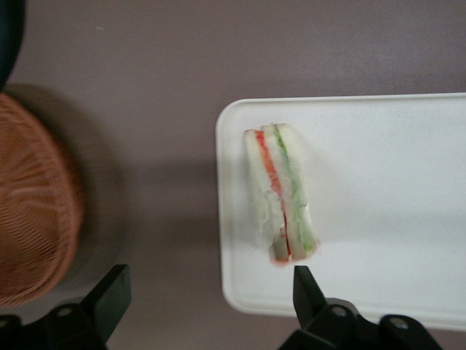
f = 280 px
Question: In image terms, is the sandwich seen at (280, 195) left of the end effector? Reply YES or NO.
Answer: NO

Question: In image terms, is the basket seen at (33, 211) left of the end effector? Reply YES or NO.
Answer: YES

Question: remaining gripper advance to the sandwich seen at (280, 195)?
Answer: 15.8 centimeters

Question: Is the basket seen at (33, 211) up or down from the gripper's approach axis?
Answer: down

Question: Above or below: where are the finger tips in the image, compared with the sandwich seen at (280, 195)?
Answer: below

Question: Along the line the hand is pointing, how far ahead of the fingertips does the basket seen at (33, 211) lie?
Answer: 21.4 centimeters

